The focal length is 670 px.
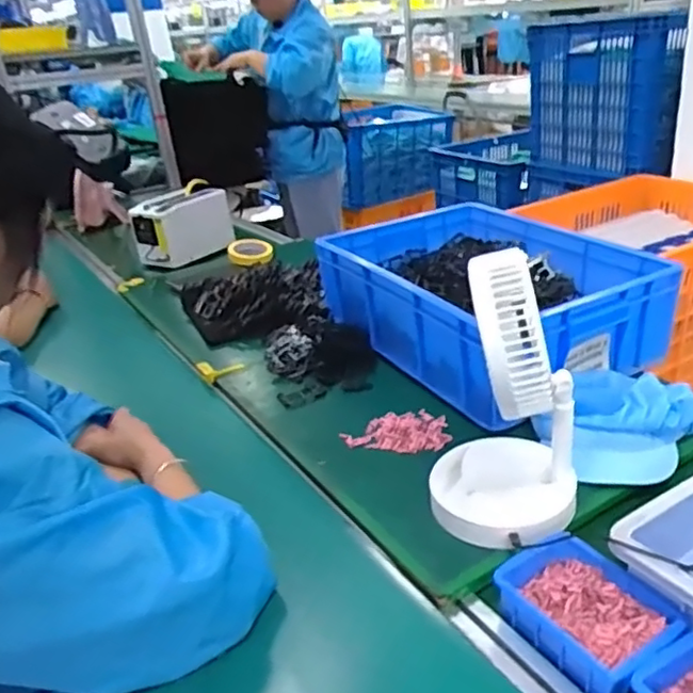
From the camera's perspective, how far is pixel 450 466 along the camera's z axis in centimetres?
78.5

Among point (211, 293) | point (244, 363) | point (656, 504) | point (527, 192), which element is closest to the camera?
point (656, 504)

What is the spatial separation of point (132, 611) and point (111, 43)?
5.851 ft

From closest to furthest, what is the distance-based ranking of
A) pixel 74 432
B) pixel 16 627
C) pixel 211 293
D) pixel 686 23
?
pixel 16 627 → pixel 74 432 → pixel 211 293 → pixel 686 23

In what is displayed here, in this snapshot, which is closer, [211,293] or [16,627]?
[16,627]

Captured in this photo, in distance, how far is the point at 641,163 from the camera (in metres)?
1.751

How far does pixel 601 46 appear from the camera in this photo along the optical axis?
5.524 feet

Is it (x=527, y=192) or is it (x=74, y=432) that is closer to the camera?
(x=74, y=432)

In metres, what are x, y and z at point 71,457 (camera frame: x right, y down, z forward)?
(-0.212, 0.088, 0.540)

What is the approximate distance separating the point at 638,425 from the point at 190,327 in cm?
82.8

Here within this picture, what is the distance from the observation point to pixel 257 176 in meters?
2.512

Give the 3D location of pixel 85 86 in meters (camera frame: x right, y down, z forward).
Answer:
(-0.905, -0.905, 2.522)

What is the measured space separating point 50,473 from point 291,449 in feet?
1.265

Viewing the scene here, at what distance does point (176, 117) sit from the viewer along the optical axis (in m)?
2.142

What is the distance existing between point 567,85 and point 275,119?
92.5 cm

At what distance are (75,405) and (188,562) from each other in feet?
1.266

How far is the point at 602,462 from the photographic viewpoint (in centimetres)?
73.7

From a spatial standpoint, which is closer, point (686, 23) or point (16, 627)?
point (16, 627)

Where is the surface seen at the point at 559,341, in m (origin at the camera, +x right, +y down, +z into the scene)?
(0.269, -0.005, 0.827)

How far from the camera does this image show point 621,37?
5.381ft

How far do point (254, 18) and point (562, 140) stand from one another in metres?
1.029

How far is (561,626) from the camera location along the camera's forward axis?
1.818 feet

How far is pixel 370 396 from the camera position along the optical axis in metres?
1.001
